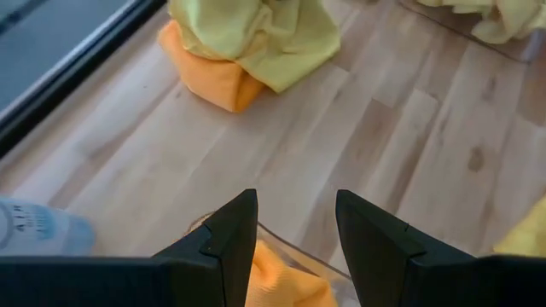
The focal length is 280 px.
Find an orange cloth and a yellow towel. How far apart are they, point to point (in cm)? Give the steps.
Orange cloth: pixel (217, 79), depth ≈ 31.3 cm
Yellow towel: pixel (275, 35), depth ≈ 33.4 cm
Gap across the image ≈ 9.0 cm
Depth gap = 33.4 − 31.3 = 2.1 cm
Straight-line distance = √(gap across the image² + depth gap²) = √(9.0² + 2.1²) = 9.2 cm
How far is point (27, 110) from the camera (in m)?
0.313
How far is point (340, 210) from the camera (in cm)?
9.8
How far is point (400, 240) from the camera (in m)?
0.065
